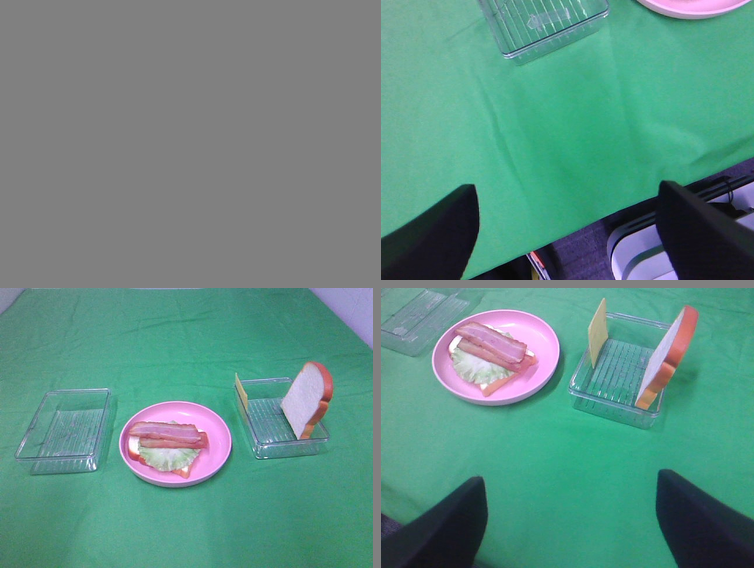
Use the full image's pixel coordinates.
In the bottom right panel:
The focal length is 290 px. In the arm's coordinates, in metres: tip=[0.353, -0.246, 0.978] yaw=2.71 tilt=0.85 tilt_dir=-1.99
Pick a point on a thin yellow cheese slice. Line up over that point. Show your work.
Thin yellow cheese slice: at (598, 332)
Going straight down, the gripper lands at: (563, 544)
Offset right in the image ≈ 0.058 m
Offset up in the image ≈ 0.328 m
Image right, in the arm's axes = (cos(yaw), sin(yaw)) = (cos(2.71), sin(2.71)) = (-0.908, 0.418)
Image up, in the arm's axes = (-sin(yaw), cos(yaw)) = (-0.418, -0.908)
Move = offset right * image right + offset up * image up = 0.058 * (-0.908, 0.418) + 0.328 * (-0.418, -0.908) = (-0.190, -0.274) m
Target = tip + move = (0.353, -0.246) + (-0.190, -0.274) = (0.163, -0.520) m
Length of the move = sqrt((-0.190)^2 + (-0.274)^2) = 0.333 m
Lined up to begin with (within 0.02 m)? 0.333 >= 0.02, so no
